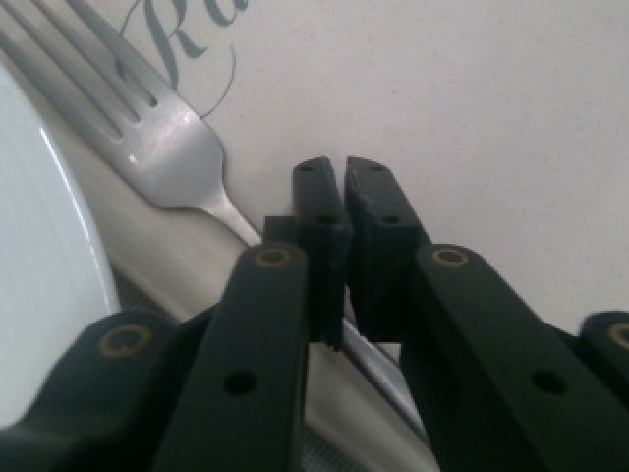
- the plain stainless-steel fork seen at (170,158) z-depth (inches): 4.1
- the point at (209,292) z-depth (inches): 4.2
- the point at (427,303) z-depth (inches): 2.8
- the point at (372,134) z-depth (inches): 4.5
